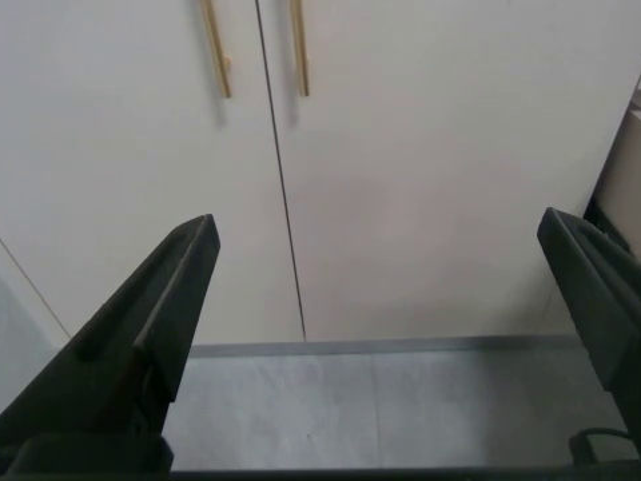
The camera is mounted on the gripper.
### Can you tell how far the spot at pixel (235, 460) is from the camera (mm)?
I'd say 684 millimeters.

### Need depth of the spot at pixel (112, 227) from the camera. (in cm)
Roughly 56.6 centimeters from the viewpoint.

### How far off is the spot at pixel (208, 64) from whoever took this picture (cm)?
About 43.3 centimeters from the camera.

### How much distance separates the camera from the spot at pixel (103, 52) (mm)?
I'd estimate 428 millimeters.

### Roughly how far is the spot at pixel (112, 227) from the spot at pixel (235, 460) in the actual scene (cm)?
About 40.2 centimeters, straight-line.

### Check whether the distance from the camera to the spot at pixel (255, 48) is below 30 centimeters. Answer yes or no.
No

